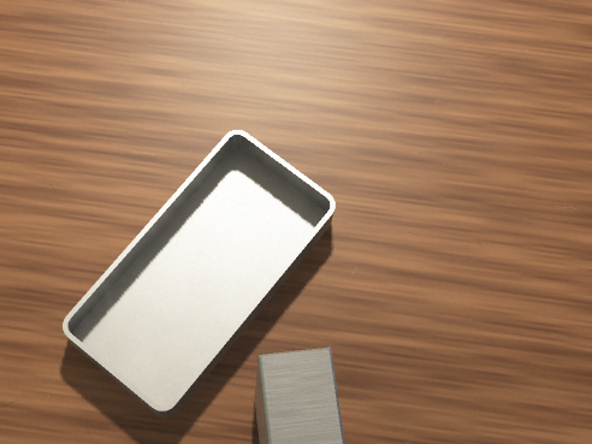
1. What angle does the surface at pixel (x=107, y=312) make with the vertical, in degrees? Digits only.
90
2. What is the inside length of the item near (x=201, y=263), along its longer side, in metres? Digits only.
0.114
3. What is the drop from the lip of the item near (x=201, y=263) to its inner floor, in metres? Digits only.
0.017
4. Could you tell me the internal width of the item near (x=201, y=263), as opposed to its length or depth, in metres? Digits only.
0.055
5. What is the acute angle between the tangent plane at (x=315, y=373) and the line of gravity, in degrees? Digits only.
90
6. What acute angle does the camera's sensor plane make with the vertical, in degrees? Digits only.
71
